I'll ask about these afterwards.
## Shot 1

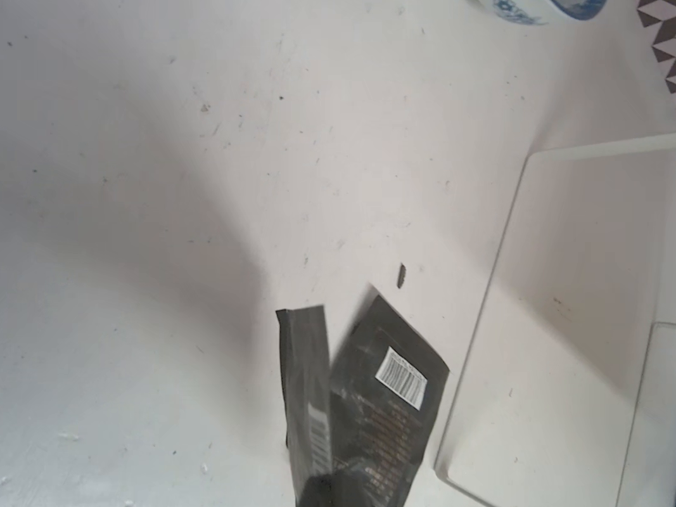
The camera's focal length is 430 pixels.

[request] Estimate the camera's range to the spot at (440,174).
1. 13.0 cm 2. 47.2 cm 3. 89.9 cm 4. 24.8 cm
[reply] 4
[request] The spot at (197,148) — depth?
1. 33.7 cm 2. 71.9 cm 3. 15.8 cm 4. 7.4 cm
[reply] 3
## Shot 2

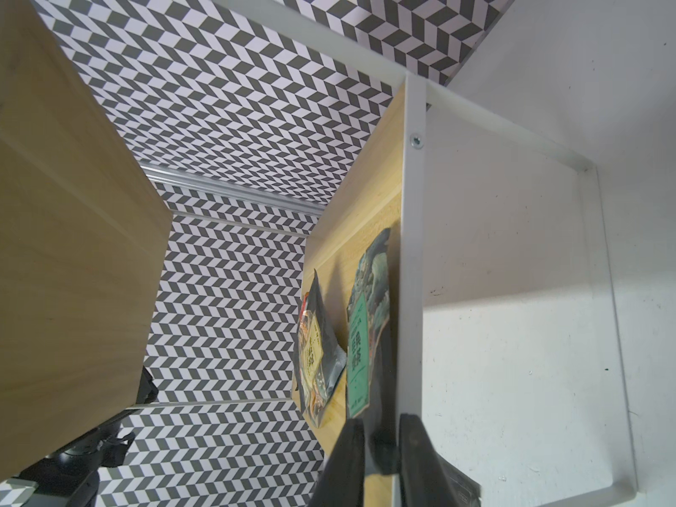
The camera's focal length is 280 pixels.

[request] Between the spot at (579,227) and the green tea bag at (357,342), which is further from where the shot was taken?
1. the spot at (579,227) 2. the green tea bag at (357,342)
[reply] 1
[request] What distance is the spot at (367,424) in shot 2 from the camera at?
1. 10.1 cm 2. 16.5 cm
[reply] 1
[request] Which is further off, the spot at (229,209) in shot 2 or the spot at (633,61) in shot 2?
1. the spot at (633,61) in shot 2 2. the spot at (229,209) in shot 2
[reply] 2
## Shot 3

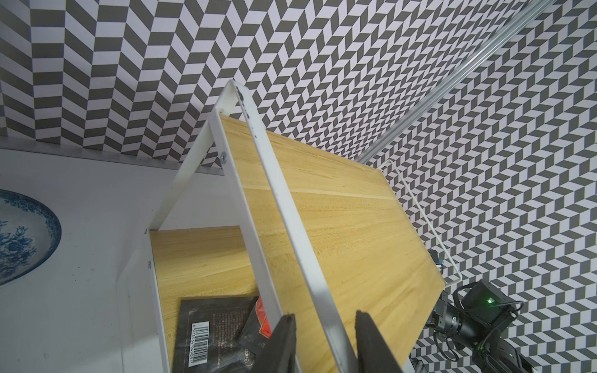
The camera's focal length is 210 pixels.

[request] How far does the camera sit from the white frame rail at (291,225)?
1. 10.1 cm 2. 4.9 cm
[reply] 1
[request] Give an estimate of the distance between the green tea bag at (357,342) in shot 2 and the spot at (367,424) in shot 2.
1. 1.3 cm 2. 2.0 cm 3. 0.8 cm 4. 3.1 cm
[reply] 4
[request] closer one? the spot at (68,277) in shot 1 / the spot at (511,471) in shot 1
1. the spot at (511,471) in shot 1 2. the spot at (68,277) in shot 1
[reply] 2
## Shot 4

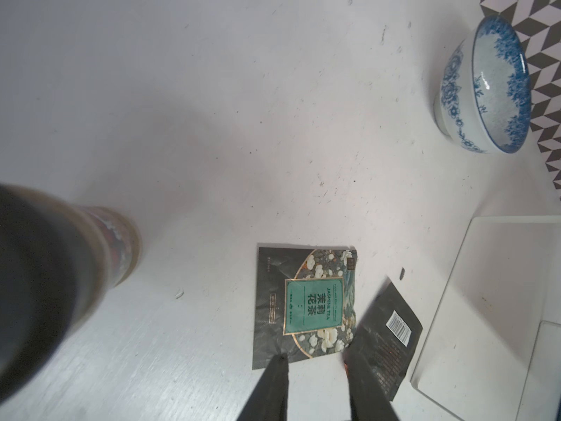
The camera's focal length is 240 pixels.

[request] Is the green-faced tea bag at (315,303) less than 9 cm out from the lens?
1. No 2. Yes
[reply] 1
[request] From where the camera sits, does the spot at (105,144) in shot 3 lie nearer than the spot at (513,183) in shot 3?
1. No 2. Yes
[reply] 2
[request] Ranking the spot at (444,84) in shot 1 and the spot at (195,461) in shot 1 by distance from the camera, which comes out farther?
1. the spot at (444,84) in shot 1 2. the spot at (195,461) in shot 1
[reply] 1
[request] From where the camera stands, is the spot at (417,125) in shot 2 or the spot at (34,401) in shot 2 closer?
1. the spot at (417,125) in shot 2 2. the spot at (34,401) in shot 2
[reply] 1
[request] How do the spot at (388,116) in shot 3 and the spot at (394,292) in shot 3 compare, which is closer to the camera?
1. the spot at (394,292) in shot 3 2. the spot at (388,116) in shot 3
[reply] 1
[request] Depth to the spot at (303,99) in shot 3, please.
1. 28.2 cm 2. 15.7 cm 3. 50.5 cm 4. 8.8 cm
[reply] 3
